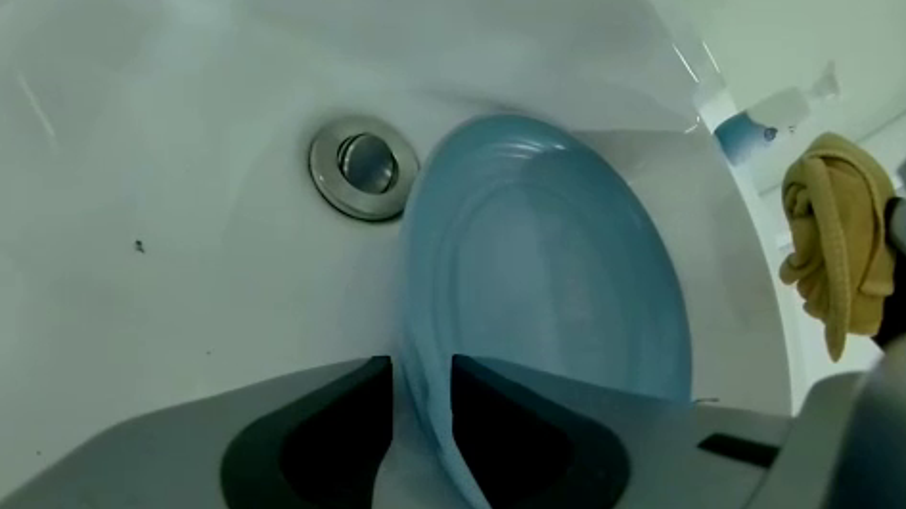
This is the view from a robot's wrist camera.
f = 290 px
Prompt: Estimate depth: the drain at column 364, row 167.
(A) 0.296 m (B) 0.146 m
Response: B

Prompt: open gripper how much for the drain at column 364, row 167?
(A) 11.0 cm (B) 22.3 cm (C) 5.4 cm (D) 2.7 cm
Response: C

